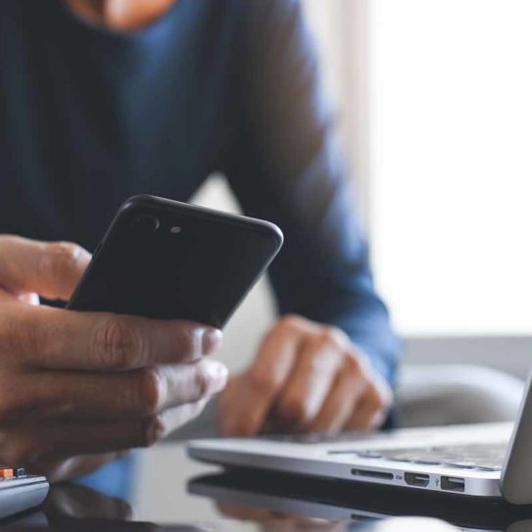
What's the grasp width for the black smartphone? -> I'd estimate 0.054 m.
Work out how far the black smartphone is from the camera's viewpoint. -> It's 0.602 m away.
